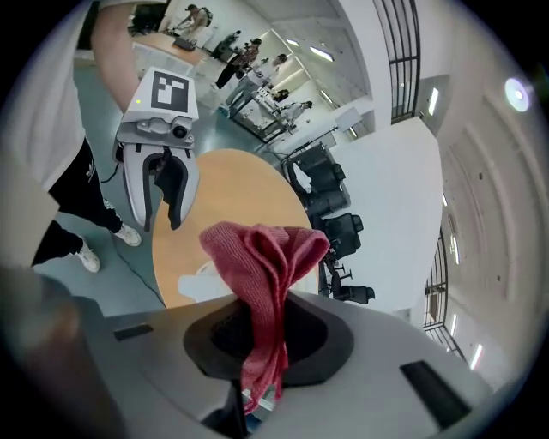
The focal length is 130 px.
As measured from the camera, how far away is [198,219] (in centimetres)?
36.4

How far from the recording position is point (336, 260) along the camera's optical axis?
2328 mm

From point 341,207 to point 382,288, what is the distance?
1942 mm

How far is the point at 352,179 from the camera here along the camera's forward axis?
2.625 metres

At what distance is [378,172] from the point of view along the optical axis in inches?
89.04

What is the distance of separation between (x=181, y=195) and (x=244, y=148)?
2.325 metres

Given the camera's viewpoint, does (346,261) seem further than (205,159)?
Yes

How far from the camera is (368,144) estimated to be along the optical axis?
238.0cm

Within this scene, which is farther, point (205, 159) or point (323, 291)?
point (323, 291)

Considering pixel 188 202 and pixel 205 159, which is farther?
pixel 205 159

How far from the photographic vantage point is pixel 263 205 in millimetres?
630

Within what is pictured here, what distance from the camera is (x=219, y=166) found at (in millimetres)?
472

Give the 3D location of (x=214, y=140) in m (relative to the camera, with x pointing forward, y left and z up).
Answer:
(1.613, 0.828, 1.249)

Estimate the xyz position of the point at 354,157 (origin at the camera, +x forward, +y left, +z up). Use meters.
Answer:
(2.600, -1.997, 1.638)

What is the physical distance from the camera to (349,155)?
267.8 cm

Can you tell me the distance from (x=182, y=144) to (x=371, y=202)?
318.9cm

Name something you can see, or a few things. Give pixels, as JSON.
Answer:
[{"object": "cloth", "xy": [266, 256]}]

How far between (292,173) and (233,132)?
129.1cm
